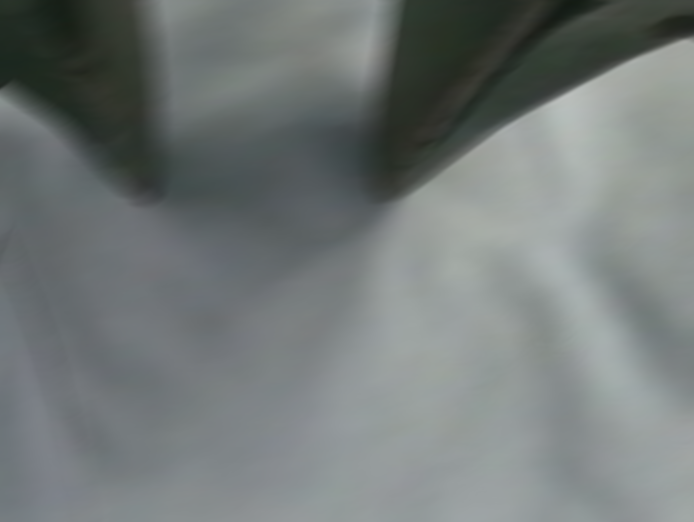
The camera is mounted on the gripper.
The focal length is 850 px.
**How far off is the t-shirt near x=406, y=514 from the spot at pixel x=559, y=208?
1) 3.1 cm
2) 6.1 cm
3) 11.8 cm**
2

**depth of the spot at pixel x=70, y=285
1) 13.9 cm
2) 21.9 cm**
1

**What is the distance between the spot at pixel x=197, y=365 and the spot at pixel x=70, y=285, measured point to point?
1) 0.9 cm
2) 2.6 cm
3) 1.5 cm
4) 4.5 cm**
2

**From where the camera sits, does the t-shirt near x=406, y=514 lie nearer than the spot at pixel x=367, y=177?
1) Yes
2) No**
1

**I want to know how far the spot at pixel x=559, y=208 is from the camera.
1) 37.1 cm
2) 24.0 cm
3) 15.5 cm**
3

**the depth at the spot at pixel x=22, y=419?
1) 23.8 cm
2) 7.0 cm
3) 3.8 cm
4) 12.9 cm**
4

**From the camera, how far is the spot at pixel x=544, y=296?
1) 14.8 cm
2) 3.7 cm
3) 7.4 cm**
1

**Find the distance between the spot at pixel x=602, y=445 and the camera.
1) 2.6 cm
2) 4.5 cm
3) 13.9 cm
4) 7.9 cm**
3

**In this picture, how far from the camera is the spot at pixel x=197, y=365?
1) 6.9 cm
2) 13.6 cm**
2

